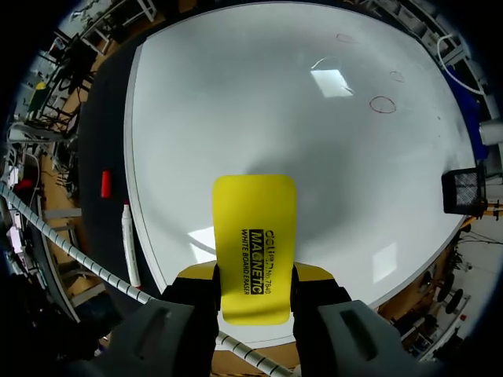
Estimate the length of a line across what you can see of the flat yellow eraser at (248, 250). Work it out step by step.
Physical size ~ 4.5 cm
Endpoints: (215, 250), (295, 250)
Apparent size = 295 - 215 = 80 px
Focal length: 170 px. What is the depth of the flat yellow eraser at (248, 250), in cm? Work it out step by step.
Depth = focal length * physical size / apparent size = 170 * 4.5 / 80 = 9.6 cm
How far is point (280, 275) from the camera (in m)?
0.087
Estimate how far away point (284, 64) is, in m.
0.161
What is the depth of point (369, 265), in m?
0.153
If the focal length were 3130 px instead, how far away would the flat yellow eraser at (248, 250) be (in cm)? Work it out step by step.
Depth = focal length * physical size / apparent size = 3130 * 4.5 / 80 = 176.1 cm
